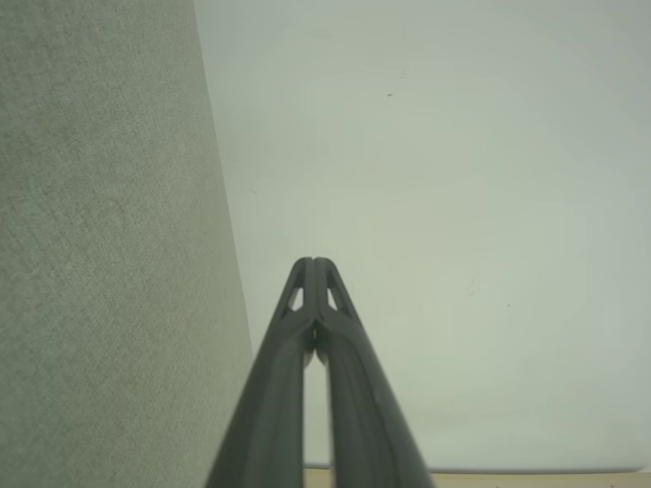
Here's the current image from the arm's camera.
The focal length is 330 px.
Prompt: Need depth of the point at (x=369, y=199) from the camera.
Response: Estimated at 25.5 inches.

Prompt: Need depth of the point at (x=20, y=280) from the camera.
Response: Estimated at 5.0 inches.

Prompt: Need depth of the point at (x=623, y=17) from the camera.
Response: Estimated at 18.3 inches.

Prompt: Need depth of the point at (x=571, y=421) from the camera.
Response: Estimated at 39.6 inches.

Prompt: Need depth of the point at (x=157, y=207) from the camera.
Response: Estimated at 9.2 inches.

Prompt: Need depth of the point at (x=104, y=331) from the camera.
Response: Estimated at 7.2 inches.

